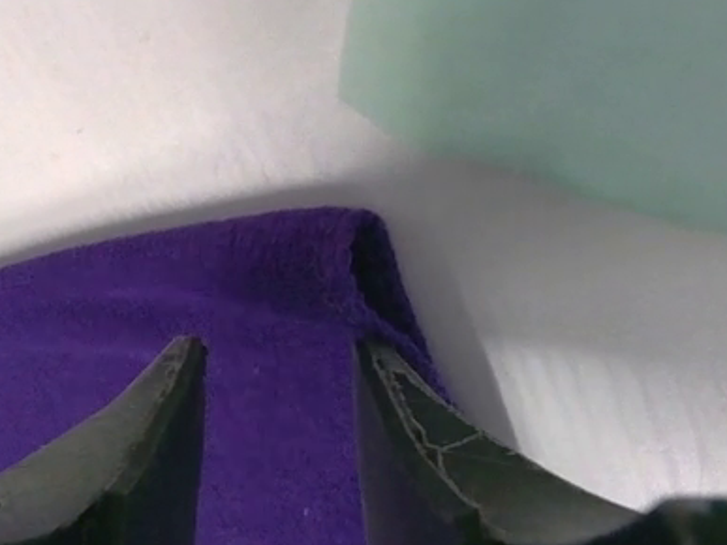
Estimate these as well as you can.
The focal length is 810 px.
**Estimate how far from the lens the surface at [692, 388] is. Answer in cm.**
The depth is 13.4 cm.

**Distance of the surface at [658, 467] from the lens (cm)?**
Looks like 14.5 cm.

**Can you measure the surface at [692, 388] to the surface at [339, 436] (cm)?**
That's roughly 7.4 cm.

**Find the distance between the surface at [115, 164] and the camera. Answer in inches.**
About 6.6 in.

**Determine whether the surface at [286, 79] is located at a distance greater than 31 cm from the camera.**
No

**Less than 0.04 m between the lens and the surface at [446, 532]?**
No

